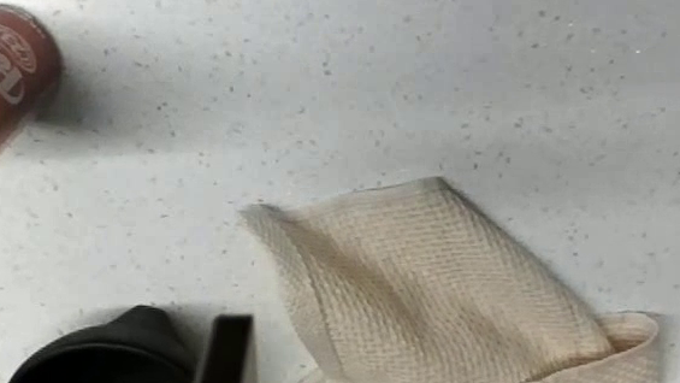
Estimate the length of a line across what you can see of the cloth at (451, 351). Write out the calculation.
Real size ≈ 18.9 cm
Edge pixels: (317, 362), (656, 336)
Size in pixels = √((656 - 317)² + (362 - 336)²) = 340 px
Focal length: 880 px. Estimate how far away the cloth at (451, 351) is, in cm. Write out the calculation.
Depth = focal length × real size / size in pixels = 880 × 18.9 / 340 = 48.9 cm
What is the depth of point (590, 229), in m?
0.466
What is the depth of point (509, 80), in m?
0.430
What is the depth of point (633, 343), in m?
0.495
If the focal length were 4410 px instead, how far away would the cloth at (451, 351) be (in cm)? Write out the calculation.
Depth = focal length × real size / size in pixels = 4410 × 18.9 / 340 = 245.1 cm
